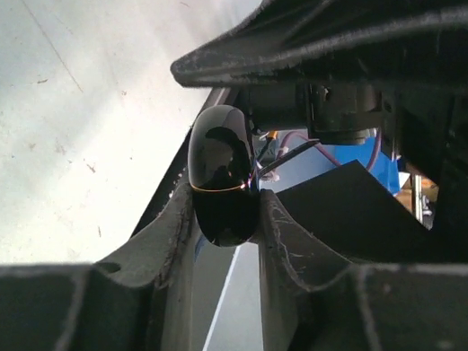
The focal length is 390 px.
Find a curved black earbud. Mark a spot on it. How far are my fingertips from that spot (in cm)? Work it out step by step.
Where the fingertips would meet: pixel (230, 194), depth: about 14.9 cm
Curved black earbud: pixel (219, 157), depth: about 12.2 cm
Ahead = object depth - fingertip depth = 12.2 - 14.9 = -2.7 cm
Right of the fingertips: about -0.3 cm
Down from the fingertips: about -1.5 cm
Total distance = sqrt(ahead^2 + right^2 + down^2) = sqrt((-2.7)^2 + (-0.3)^2 + (-1.5)^2) = 3.1 cm
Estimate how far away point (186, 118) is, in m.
0.333
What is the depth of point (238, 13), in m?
0.436
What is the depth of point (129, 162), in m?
0.267
